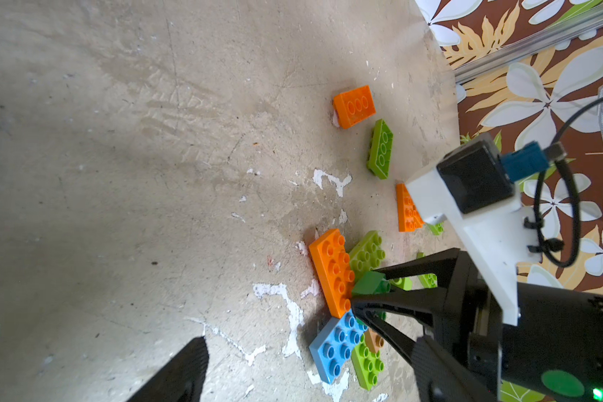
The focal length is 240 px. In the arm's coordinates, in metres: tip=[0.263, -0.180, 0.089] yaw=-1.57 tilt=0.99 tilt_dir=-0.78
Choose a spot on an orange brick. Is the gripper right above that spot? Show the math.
Orange brick: pixel (330, 258)
Spot straight below the gripper: (219, 317)
Gap right in the image ≈ 0.081 m
Gap up in the image ≈ 0.033 m
Image right, in the arm's axes = (cos(yaw), sin(yaw)) = (cos(-1.57), sin(-1.57)) = (0.001, -1.000)
Image up, in the arm's axes = (-sin(yaw), cos(yaw)) = (1.000, 0.001)
Move = gap right × image right + gap up × image up = 0.081 × (0.001, -1.000) + 0.033 × (1.000, 0.001) = (0.033, -0.081) m
New position = tip + move = (0.263, -0.180) + (0.033, -0.081) = (0.296, -0.261) m
Distance to move = √(0.033² + (-0.081)²) = 0.087 m
Lined up (within 0.02 m)? 0.087 ≥ 0.02, so no
